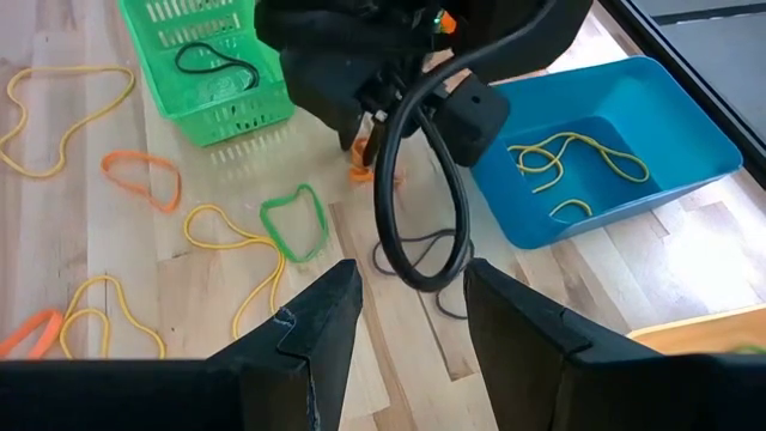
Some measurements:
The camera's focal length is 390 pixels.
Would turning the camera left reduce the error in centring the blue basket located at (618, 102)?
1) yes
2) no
2
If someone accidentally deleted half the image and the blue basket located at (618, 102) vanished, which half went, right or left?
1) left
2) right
2
